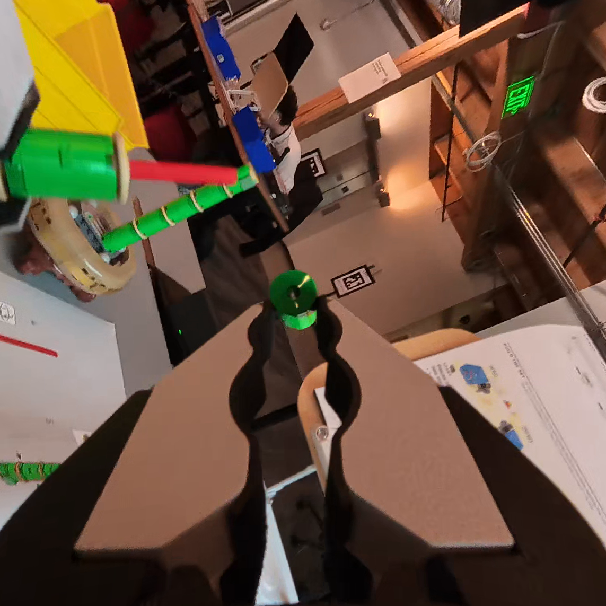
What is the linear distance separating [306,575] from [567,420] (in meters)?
2.531

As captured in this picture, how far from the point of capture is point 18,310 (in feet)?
0.990

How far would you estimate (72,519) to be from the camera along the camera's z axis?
0.212 feet

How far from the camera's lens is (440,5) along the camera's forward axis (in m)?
4.150

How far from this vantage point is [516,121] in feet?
14.454

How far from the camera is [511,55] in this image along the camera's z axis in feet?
12.310

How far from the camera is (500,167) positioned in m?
5.047

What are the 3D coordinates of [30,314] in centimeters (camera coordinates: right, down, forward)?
(-19.9, 1.1, 31.1)

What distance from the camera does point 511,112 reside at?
4.114 meters

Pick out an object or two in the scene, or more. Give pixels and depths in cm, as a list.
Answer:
- small green round brick [292, 295]: 14.6 cm

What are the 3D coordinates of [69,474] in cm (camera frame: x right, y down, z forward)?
(-4.1, 3.1, 7.2)

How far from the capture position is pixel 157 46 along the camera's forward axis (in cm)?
385.7
